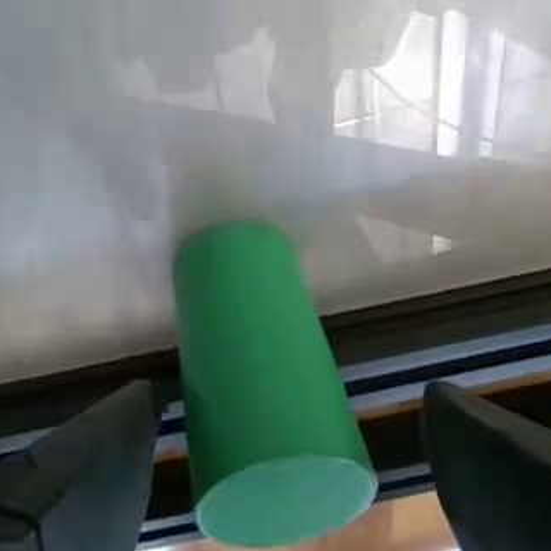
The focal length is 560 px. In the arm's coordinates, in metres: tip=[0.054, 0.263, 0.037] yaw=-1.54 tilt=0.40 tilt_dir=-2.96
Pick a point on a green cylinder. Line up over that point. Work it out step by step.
Green cylinder: at (253, 388)
Spot straight below the gripper: (297, 407)
Error right in the image ≈ -0.009 m
Error up in the image ≈ 0.008 m
Image right, in the arm's axes = (cos(yaw), sin(yaw)) = (cos(-1.54), sin(-1.54)) = (0.031, -1.000)
Image up, in the arm's axes = (-sin(yaw), cos(yaw)) = (1.000, 0.031)
Move = error right * image right + error up * image up = -0.009 * (0.031, -1.000) + 0.008 * (1.000, 0.031) = (0.008, 0.009) m
New position = tip + move = (0.054, 0.263) + (0.008, 0.009) = (0.062, 0.272) m
Distance to move = sqrt(0.008^2 + 0.009^2) = 0.012 m
Lined up already (within 0.02 m)? 0.012 < 0.02, so yes
